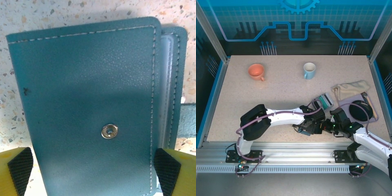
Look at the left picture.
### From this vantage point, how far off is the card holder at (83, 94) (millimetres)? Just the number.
74

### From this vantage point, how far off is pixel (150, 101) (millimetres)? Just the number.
79

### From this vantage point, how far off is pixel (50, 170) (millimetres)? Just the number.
87

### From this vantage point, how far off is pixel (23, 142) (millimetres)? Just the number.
106

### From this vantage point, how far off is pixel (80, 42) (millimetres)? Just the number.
67

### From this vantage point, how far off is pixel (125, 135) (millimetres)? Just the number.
84

